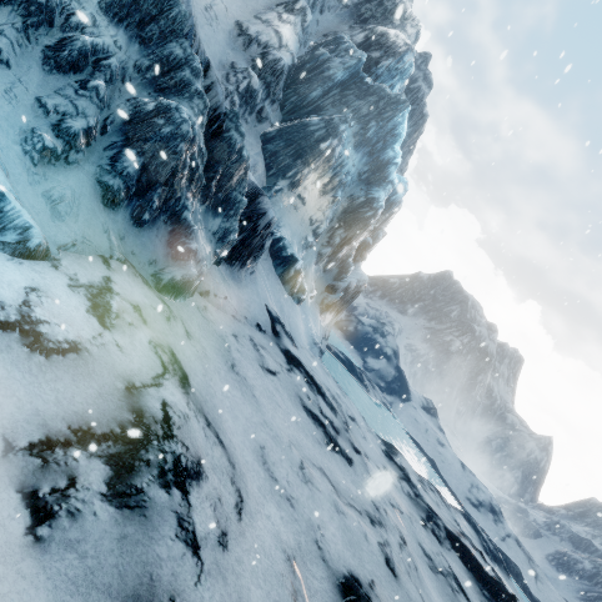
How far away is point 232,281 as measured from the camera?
15.0 meters

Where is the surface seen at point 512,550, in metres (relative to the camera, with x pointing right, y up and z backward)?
(21.11, -25.06, -42.76)

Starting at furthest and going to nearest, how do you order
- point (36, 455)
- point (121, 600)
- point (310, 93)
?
point (310, 93), point (36, 455), point (121, 600)

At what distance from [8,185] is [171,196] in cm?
423

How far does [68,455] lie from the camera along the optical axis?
4152 mm

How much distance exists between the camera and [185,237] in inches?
390

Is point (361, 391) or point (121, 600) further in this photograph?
point (361, 391)

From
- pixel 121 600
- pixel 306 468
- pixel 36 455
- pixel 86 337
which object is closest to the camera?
pixel 121 600

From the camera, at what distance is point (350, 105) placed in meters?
25.2

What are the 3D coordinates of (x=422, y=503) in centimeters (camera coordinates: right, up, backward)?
(509, -860, -1766)

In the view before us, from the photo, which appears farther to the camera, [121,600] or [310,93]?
[310,93]

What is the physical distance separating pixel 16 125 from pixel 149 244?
344cm

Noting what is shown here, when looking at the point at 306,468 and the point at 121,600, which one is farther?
the point at 306,468

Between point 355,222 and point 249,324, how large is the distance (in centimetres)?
1389

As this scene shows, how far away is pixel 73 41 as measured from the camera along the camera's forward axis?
760cm

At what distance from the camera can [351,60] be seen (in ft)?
81.2

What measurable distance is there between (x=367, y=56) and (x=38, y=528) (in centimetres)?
3124

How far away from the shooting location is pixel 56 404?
4531 millimetres

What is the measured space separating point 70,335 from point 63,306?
541 mm

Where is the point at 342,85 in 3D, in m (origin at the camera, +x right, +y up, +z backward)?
(2.57, 13.72, -25.39)

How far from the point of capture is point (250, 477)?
23.6 ft

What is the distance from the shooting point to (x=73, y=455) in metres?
4.20

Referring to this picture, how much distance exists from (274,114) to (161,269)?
1718 centimetres
